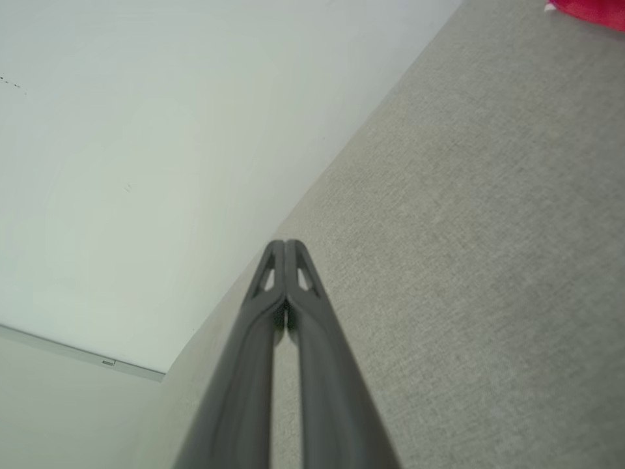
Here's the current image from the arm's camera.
[request] Would you say point x=417, y=429 or point x=153, y=355 is farther from the camera?
A. point x=153, y=355
B. point x=417, y=429
[reply] A
[request] Would you say point x=536, y=149 or point x=181, y=283 is farther from the camera?
A. point x=181, y=283
B. point x=536, y=149
[reply] A
[request] Would you say point x=47, y=424 or point x=528, y=152 is farther from the camera?
A. point x=47, y=424
B. point x=528, y=152
[reply] A
[request] Give an estimate of the distance between point x=536, y=149 and point x=417, y=429.
A. 16.7cm
B. 30.3cm
[reply] A
[request] Please verify whether the lens is less than 30cm from point x=318, y=127.
A. No
B. Yes
[reply] A
[request] If you measured straight from point x=528, y=152 to point x=47, y=424 with a ruler, what would you get?
A. 252.1cm
B. 119.2cm
[reply] B
[request] Say how far point x=153, y=355 is from point x=318, y=127.
A. 87.4cm
B. 60.7cm
[reply] A
